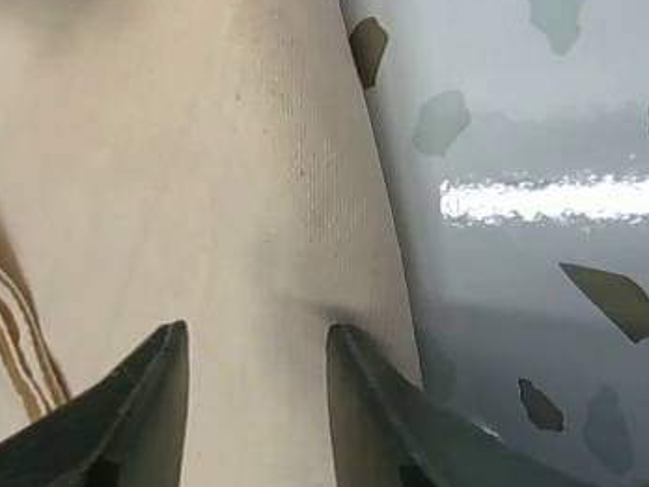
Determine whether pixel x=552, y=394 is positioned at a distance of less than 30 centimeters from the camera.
yes
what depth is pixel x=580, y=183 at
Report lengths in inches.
Looks like 4.8 inches.
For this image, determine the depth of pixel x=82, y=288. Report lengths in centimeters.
That's 25.7 centimeters.
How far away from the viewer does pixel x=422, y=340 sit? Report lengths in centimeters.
The depth is 15.1 centimeters.
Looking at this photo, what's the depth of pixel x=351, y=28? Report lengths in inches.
Around 6.2 inches.
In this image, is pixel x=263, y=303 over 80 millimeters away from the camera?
yes
